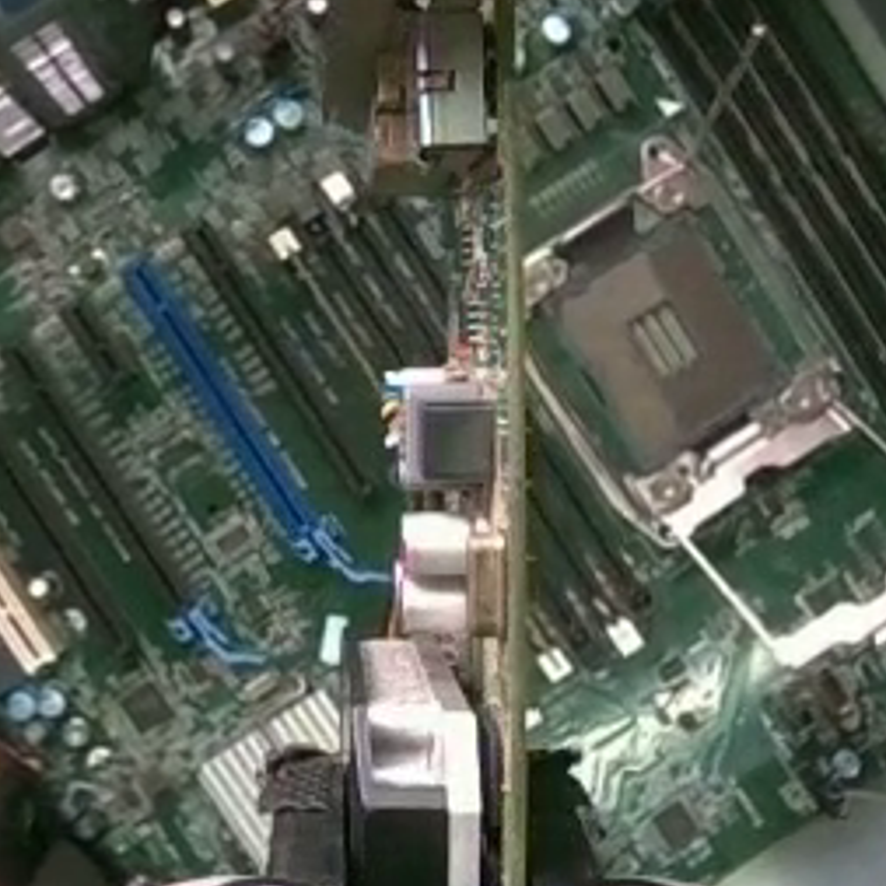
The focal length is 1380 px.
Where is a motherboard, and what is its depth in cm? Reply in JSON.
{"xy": [106, 450], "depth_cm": 39.3}
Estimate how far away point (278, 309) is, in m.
0.393
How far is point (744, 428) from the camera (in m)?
0.394
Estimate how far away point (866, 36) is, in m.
0.393
